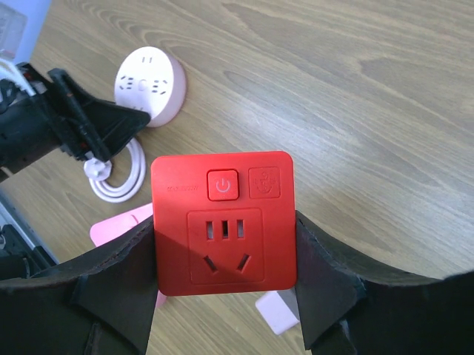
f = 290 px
1. For a 7.7 centimeters opening, is the red square plug adapter narrow enough? Return a boolean.
True
2. At what distance from the camera does the red square plug adapter appear, in cm? Roughly is fine.
Around 12 centimeters.
